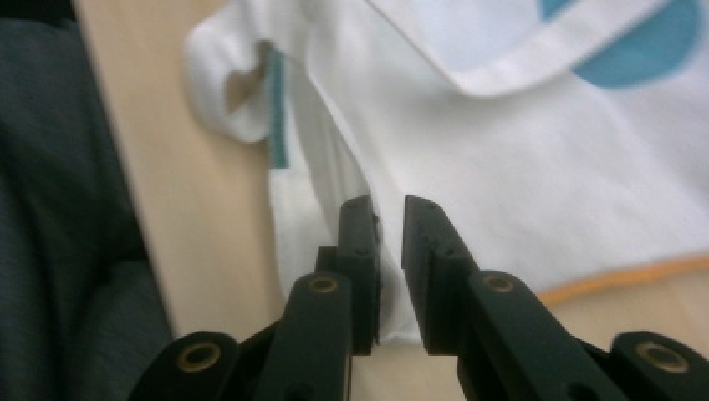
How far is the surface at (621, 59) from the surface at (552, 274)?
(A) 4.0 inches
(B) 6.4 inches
A
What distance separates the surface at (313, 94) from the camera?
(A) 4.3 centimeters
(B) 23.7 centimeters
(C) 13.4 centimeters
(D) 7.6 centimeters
C
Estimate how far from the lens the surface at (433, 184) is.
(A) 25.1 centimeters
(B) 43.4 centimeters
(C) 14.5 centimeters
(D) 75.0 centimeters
C
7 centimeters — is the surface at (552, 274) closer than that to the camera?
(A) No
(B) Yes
A
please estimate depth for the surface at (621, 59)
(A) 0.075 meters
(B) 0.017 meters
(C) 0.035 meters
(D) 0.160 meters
D
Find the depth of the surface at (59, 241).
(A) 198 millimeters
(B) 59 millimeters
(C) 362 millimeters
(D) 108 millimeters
A
